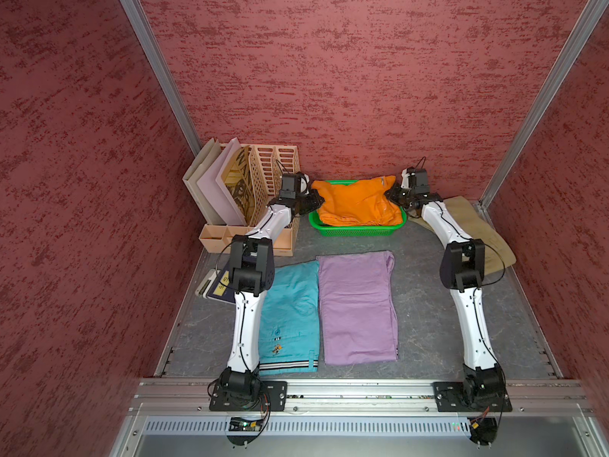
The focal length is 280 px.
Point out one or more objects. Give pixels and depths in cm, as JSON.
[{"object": "teal folded shorts", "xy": [289, 339], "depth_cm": 82.3}, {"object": "grey folder", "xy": [190, 179], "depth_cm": 86.5}, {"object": "lilac folder", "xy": [227, 212], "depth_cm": 97.5}, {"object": "brown patterned book", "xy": [236, 179], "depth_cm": 99.8}]
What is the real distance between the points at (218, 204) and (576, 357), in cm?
120.6
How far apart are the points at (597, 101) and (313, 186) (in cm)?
89.6
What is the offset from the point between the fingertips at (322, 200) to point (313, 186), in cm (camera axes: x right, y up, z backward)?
-4.1, 6.1, -4.2
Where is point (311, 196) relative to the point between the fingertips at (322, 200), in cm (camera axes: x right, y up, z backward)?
-3.0, 0.7, 10.1
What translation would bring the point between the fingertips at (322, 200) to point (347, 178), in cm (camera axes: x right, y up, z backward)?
10.0, 10.6, -11.0
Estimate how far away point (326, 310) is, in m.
0.894
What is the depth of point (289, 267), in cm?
100.1
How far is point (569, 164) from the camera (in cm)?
81.6
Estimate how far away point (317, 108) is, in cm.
93.4
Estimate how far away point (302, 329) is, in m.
0.841
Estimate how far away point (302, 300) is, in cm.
90.3
